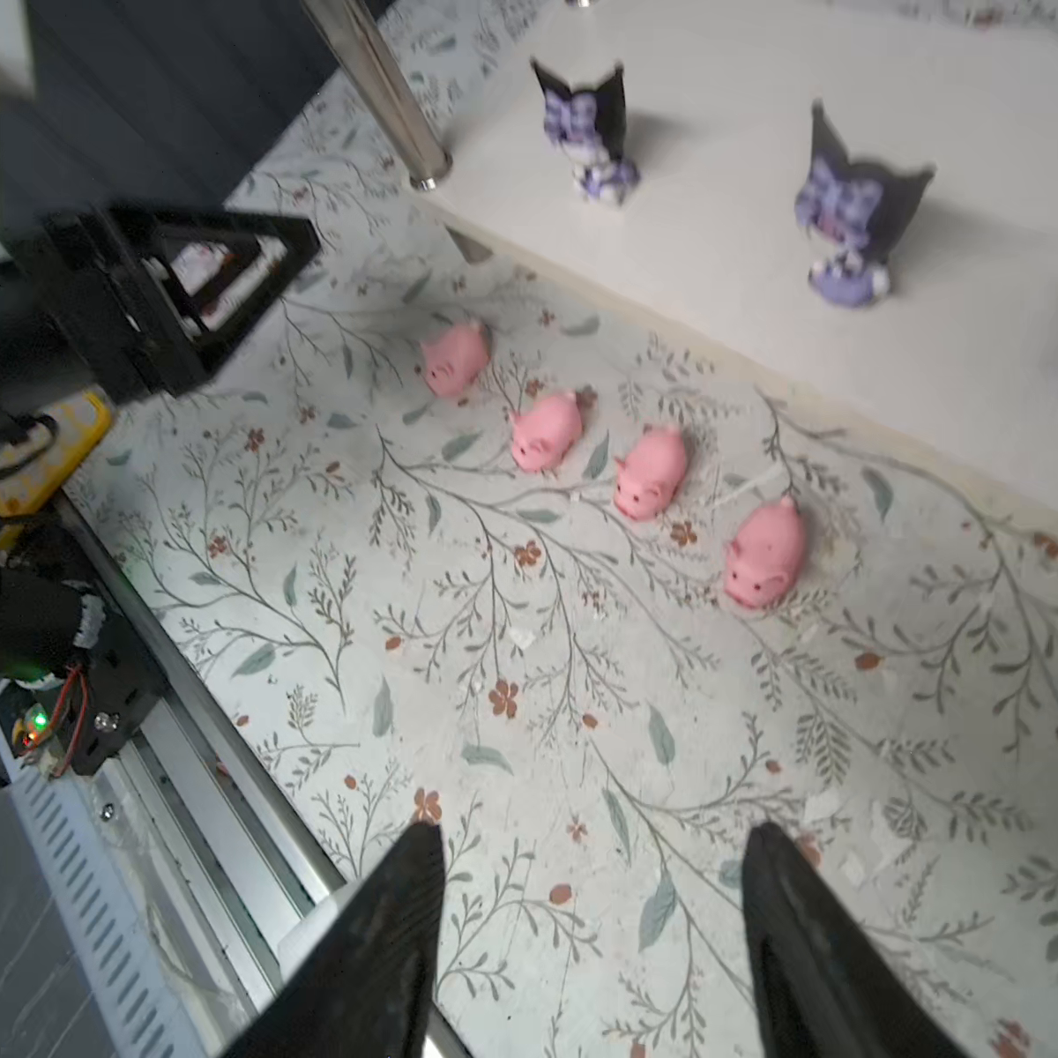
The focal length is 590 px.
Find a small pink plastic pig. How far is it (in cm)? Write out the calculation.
Pixel: (769, 548)
Edge pixels: (738, 601), (796, 507)
Apparent size = √((796 - 738)² + (601 - 507)²) = 110 px
Actual size ≈ 4.9 cm
Distance = focal length × actual size / apparent size = 590 × 4.9 / 110 = 26.3 cm
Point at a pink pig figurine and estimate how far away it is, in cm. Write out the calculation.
Pixel: (546, 431)
Edge pixels: (513, 439), (582, 424)
Apparent size = √((582 - 513)² + (439 - 424)²) = 71 px
Actual size ≈ 3.9 cm
Distance = focal length × actual size / apparent size = 590 × 3.9 / 71 = 32.4 cm
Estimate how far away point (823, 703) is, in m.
0.26
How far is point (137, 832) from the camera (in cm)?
34.5
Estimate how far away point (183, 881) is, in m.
0.33
